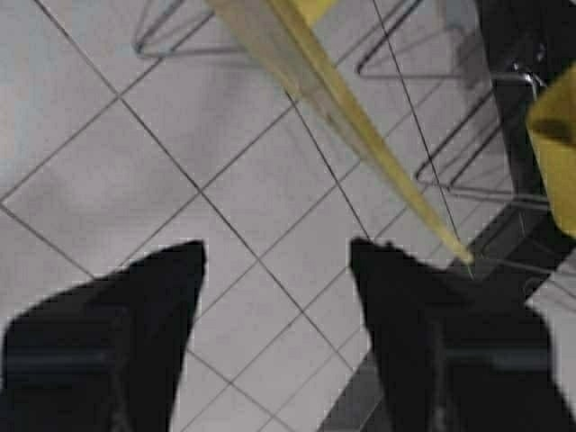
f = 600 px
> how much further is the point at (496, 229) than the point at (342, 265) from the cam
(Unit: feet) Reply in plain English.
Around 1.0 feet deeper.
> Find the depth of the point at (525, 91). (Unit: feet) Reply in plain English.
About 5.8 feet.
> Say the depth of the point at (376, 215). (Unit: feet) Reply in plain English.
5.4 feet or so.
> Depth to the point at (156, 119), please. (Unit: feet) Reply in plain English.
3.8 feet or so.
